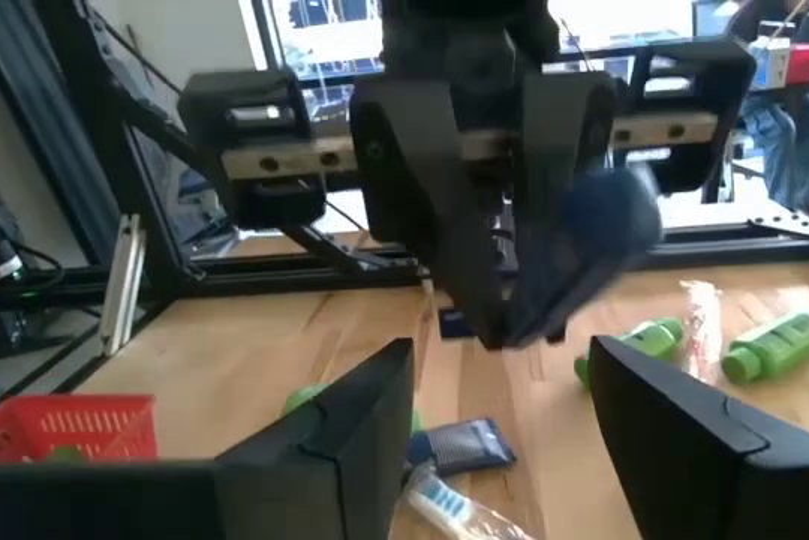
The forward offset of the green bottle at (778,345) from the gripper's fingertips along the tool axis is 21.9 cm.
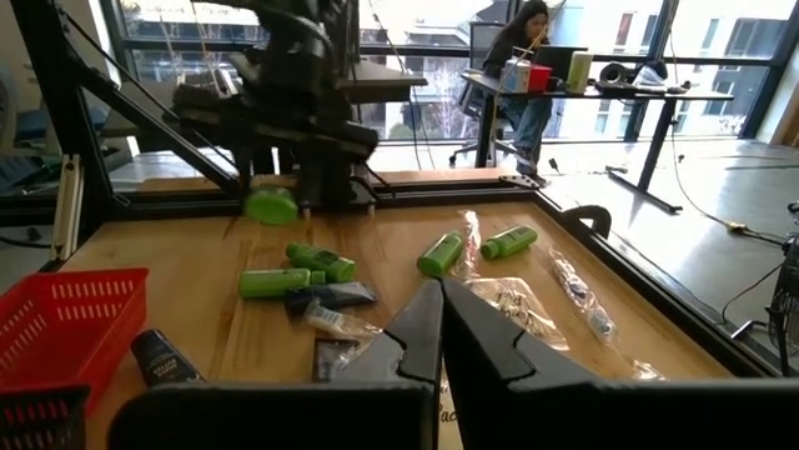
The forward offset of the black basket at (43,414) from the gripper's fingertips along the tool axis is 12.5 cm.
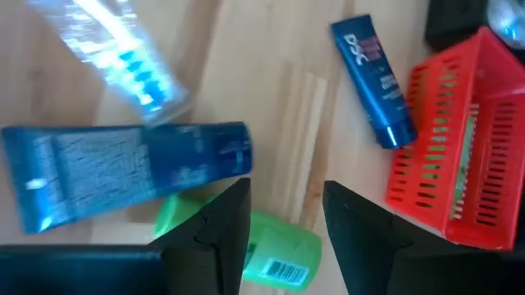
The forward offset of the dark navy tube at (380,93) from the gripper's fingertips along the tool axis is 10.0 cm.
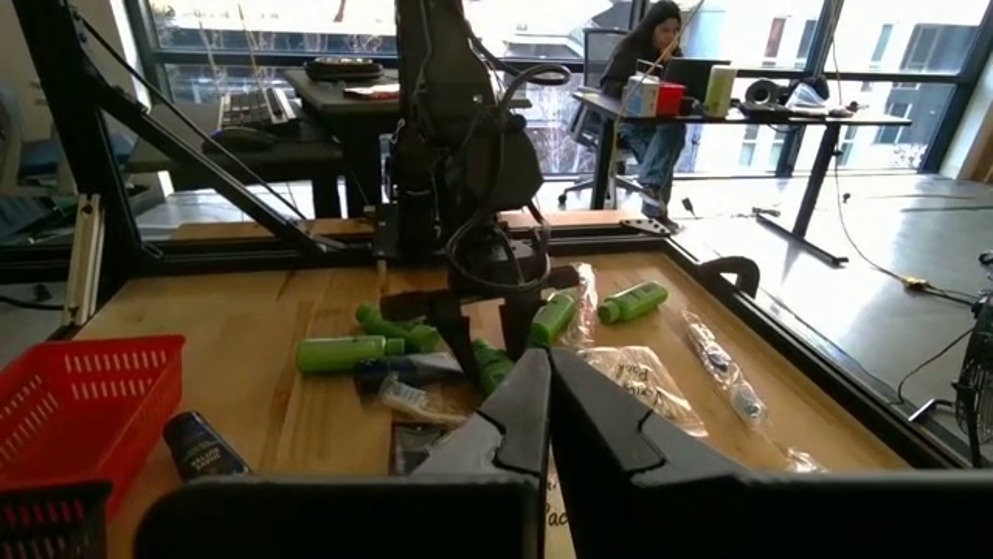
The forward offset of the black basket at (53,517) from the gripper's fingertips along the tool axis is 12.5 cm.
